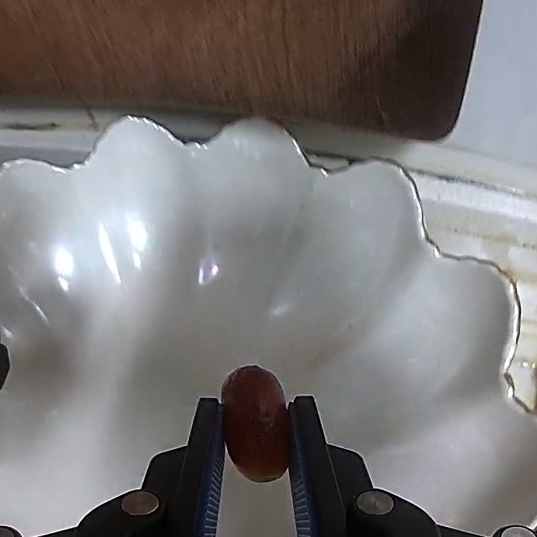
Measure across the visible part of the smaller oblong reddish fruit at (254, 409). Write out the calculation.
Physical size ≈ 3.1 cm
Edges: (250, 364), (261, 482)
Apparent size = √((261 - 250)² + (482 - 364)²) = 119 px
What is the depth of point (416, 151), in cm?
20.3
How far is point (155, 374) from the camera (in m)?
0.214
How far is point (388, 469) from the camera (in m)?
0.173
